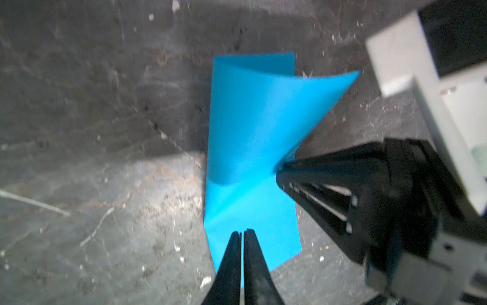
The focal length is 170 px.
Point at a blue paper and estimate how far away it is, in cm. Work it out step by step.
Position in the image: (246, 195)
Endpoints: (274, 268), (287, 53)
Size in the image = sqrt((287 - 274)^2 + (268 - 53)^2) = 215 px
Real size ≈ 20.8 cm
Distance from the camera = focal length * real size / size in the image = 170 * 20.8 / 215 = 16.4 cm
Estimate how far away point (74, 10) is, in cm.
9.0
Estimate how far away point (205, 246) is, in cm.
15.8
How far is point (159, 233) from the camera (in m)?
0.138
